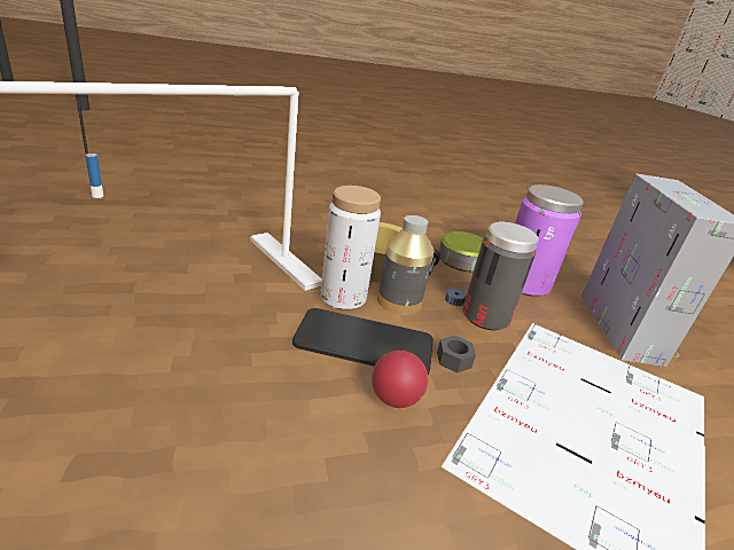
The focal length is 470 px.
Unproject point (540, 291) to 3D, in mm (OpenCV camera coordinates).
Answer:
(261, 25, 701)

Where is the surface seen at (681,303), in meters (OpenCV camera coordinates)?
(0.372, 0.033, 0.552)

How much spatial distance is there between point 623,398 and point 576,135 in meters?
1.64

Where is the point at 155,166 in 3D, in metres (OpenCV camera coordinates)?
(-0.434, -0.223, 0.959)

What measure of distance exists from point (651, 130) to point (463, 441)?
2455mm

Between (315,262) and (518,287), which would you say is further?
(315,262)

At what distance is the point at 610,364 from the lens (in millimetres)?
587

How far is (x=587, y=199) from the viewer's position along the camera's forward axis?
1172 mm

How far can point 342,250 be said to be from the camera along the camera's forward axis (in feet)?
1.84

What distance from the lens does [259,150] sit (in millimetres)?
1149

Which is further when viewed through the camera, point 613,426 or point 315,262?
point 315,262

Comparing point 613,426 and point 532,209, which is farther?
point 532,209

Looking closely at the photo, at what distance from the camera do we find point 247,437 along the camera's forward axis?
419mm

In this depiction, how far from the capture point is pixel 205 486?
0.37m

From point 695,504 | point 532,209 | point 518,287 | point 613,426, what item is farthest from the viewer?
point 532,209

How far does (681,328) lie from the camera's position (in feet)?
1.87

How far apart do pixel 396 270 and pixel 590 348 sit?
0.903 ft

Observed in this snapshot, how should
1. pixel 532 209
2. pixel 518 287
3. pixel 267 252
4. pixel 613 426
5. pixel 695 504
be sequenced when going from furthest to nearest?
pixel 267 252 → pixel 532 209 → pixel 518 287 → pixel 613 426 → pixel 695 504

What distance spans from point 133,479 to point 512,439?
339mm

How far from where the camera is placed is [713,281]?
53.5 cm

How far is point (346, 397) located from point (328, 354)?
0.06m

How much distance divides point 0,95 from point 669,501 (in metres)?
1.65

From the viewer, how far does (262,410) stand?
447mm
